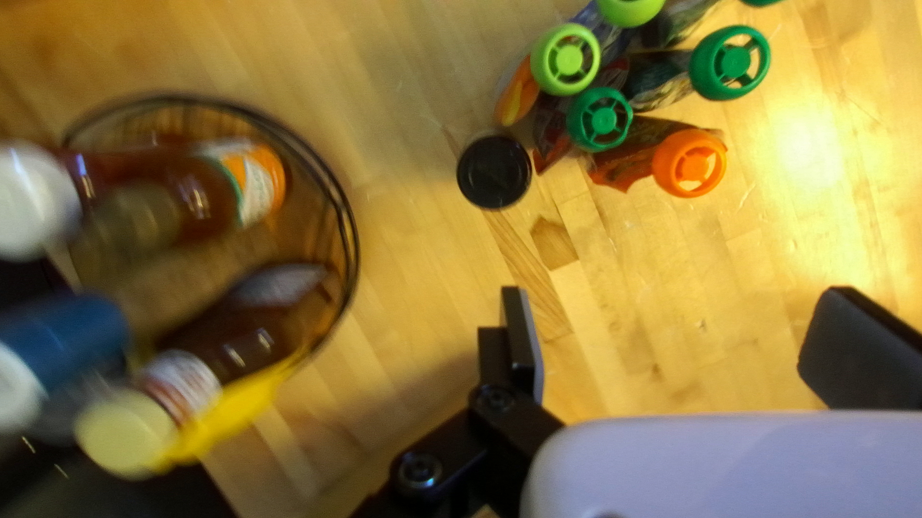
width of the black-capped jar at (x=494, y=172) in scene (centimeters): 4.5
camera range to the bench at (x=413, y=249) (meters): 0.424
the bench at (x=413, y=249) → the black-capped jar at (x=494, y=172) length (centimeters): 14.9
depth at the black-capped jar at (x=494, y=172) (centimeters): 29.3
